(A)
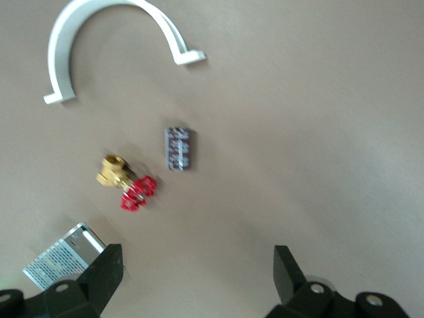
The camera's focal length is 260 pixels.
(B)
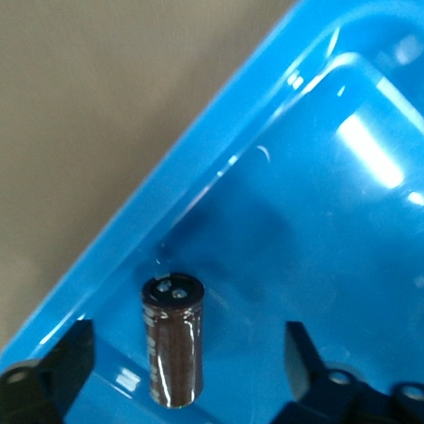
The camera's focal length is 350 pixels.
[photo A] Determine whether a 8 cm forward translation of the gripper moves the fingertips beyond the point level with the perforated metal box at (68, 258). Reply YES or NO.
NO.
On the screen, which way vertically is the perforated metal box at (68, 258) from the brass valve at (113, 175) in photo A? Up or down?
Down.
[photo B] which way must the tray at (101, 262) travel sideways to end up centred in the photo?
Right.
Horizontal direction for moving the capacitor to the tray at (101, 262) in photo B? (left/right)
Left.
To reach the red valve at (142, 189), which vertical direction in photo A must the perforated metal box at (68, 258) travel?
Up.
